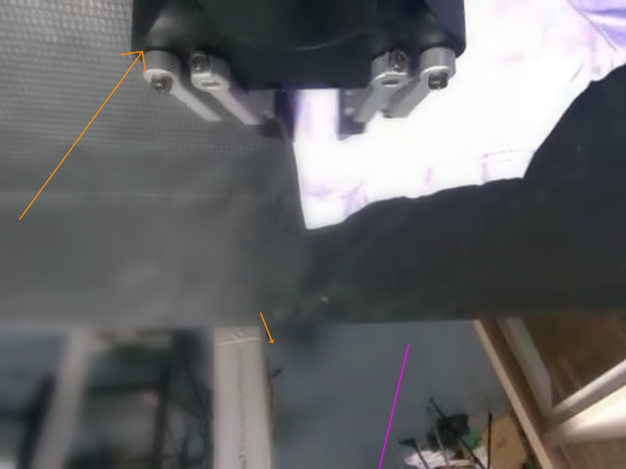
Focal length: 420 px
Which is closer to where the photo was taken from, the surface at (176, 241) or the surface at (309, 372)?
The surface at (176, 241)
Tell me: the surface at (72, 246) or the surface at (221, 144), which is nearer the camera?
The surface at (221, 144)
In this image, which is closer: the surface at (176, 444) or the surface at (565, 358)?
The surface at (565, 358)
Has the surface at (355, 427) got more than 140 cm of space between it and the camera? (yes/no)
Yes
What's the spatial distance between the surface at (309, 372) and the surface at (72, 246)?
About 220.9 cm
